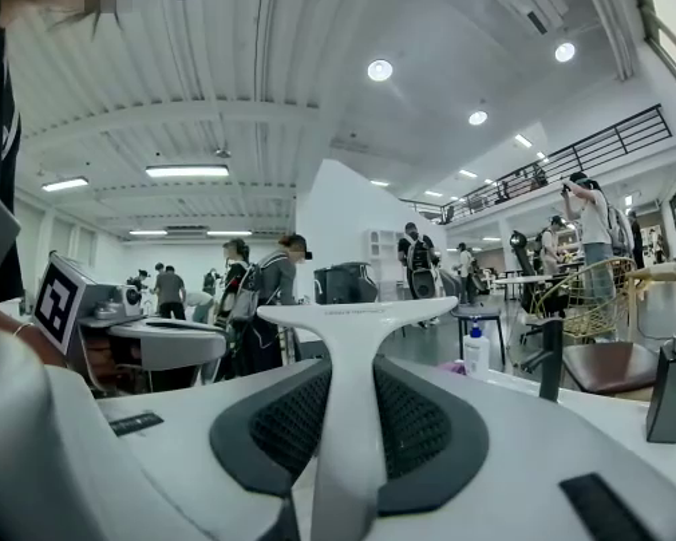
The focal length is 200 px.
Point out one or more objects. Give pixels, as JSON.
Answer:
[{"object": "squeegee", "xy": [358, 314]}]

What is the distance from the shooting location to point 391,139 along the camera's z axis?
564.8cm

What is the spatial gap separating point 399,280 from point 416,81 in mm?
4740

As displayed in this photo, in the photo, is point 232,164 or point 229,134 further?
point 232,164

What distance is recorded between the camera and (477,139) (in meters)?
4.781

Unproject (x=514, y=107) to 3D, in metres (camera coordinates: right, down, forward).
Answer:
(4.696, -4.338, 3.212)

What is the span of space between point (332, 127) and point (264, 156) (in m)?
1.260

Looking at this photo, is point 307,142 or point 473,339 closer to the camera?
point 473,339

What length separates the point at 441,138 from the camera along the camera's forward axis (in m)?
5.229

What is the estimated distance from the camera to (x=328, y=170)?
3.716m

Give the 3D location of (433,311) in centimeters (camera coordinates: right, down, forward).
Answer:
(6.6, 2.9, 13.0)

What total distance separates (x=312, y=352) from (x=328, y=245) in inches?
103.30

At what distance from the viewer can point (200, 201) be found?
370.4 centimetres

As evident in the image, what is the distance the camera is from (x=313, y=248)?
3363 mm

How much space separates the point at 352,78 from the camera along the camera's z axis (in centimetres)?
117.7

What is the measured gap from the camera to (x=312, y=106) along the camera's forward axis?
1.710m

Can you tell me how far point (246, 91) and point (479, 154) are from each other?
728.1 centimetres

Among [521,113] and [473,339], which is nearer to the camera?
[473,339]
